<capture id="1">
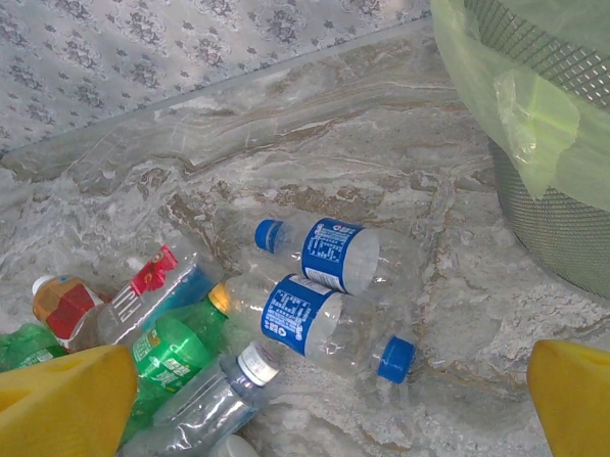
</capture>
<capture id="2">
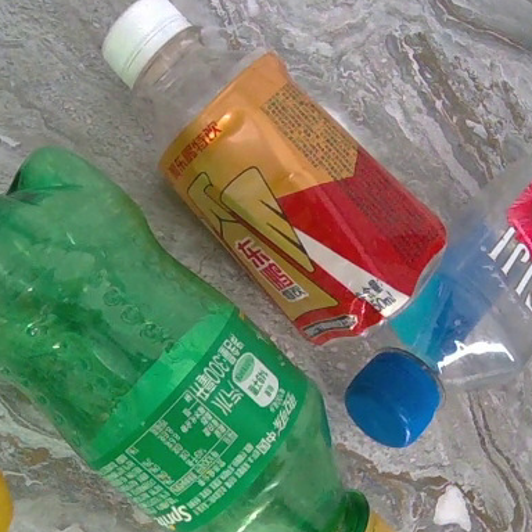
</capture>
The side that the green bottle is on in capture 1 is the left.
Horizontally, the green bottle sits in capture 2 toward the left.
